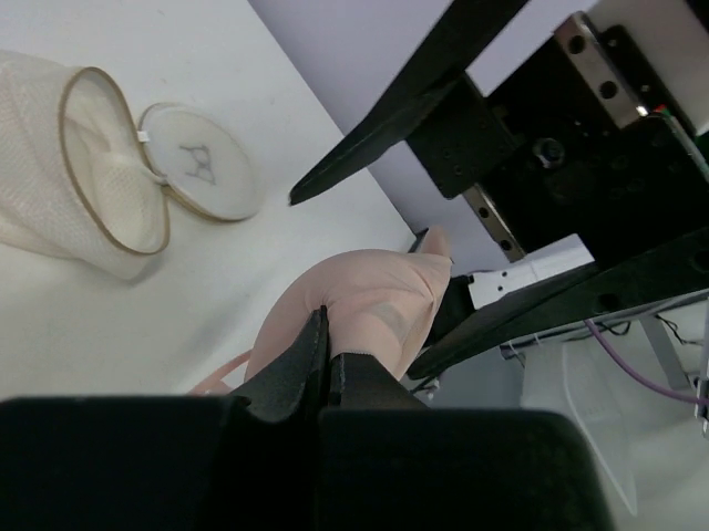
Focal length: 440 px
Seen from the camera, the surface at (x=92, y=471) lies at a depth of 1.2in.
The camera sees the surface at (x=402, y=103) at a depth of 6.6in.
The 3D distance between the surface at (x=649, y=40) and the surface at (x=26, y=346) comes to 16.3in.
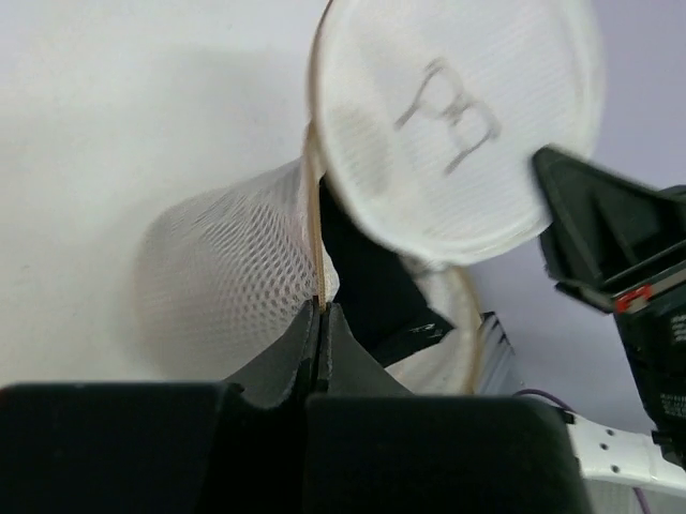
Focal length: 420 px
Seen from the camera, the surface at (x=653, y=283) lies at a depth of 8.5in.
The camera sees the surface at (x=139, y=251) at a depth of 13.0in.
The 3D distance between the surface at (x=527, y=102) and the surface at (x=676, y=392) comes to 7.8in.
